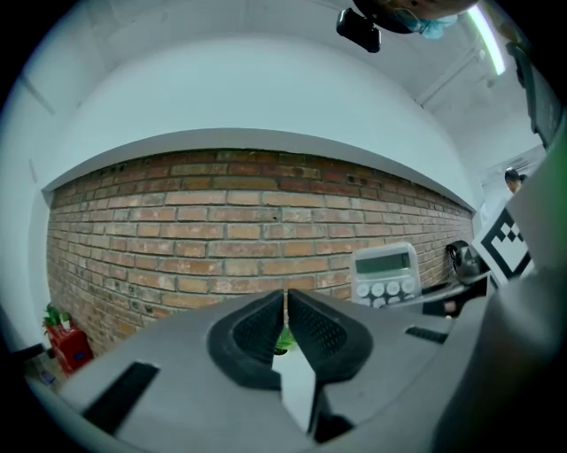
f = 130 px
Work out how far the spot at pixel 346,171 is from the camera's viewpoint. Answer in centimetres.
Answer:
Depth: 53cm.
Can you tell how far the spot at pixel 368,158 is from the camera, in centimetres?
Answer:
It's 45cm away.
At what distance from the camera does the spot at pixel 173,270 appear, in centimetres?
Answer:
35cm or so.
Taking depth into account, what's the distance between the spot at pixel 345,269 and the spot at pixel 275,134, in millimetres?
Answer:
Looks like 517mm.
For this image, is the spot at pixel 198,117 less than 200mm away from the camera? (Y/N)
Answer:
N
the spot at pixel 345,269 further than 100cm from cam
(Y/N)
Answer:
N
